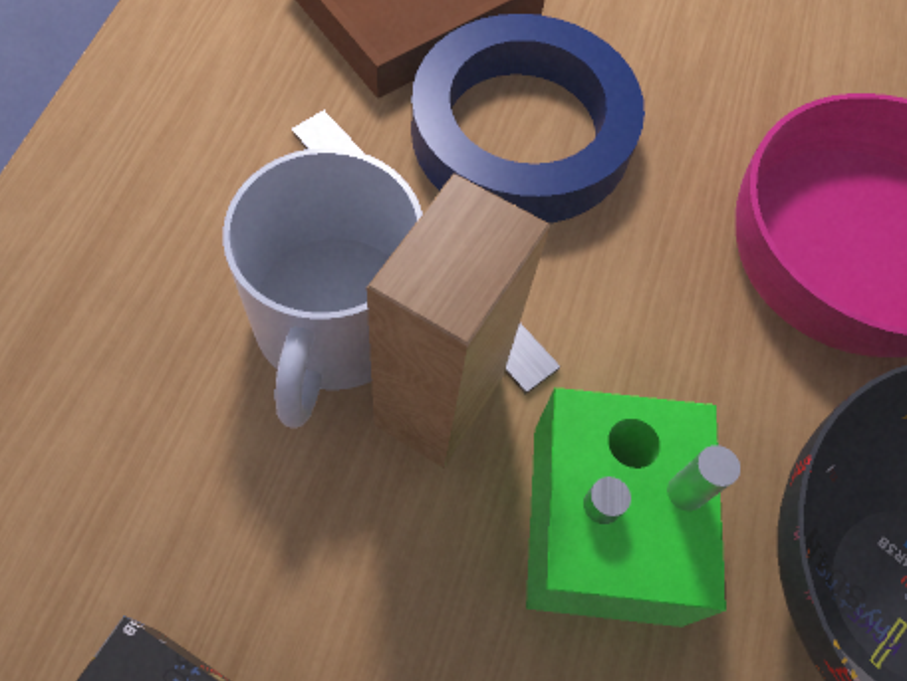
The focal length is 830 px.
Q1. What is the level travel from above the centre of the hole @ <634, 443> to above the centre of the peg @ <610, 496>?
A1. approximately 2.7cm

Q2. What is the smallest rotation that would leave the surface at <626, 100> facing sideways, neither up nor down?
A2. approximately 90 degrees

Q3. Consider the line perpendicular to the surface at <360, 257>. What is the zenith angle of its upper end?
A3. approximately 0 degrees

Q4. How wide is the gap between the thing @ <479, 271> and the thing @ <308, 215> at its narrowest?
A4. approximately 0.7cm

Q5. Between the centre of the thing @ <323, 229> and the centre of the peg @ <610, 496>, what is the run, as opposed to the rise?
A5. approximately 14.2cm

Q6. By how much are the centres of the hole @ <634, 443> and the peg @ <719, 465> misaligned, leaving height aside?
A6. approximately 2.5cm

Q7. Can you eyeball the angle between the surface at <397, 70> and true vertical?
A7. approximately 0 degrees

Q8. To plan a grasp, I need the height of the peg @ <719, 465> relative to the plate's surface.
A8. approximately 3.3cm

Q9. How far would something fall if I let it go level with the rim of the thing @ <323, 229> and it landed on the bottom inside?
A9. approximately 6.3cm

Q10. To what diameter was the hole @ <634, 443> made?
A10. approximately 1.9cm

